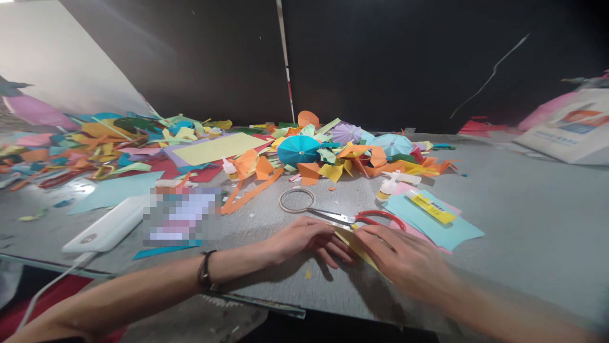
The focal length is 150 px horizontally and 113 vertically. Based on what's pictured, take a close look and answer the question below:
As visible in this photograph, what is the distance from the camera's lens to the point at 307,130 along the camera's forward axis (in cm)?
53.4

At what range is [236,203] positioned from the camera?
1.237 ft

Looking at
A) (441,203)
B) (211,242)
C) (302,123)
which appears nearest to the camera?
(211,242)

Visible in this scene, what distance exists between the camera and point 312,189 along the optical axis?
16.28 inches

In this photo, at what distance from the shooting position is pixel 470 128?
80.8 centimetres

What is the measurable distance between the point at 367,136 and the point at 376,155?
218mm

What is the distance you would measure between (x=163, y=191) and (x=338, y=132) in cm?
57.7

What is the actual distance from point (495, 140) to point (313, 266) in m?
1.02

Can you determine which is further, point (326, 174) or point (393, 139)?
point (393, 139)

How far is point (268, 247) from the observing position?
22.0 centimetres

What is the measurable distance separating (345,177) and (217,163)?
434 millimetres

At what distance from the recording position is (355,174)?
0.47 m

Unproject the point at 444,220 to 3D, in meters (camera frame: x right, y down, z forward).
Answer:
(0.279, 0.142, 0.324)

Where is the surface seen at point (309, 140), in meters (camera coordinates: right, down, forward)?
(-0.008, -0.119, 0.469)

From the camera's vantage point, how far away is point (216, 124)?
0.82m

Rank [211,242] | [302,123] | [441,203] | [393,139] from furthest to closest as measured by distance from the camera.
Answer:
1. [302,123]
2. [393,139]
3. [441,203]
4. [211,242]

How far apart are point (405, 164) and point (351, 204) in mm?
244

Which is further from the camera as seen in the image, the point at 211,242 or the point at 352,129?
the point at 352,129

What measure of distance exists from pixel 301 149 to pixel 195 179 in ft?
1.11

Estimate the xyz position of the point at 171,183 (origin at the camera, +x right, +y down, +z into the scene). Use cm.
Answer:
(-38.5, 5.2, 42.2)

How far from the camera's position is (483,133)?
30.19 inches

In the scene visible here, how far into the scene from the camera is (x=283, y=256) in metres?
0.22
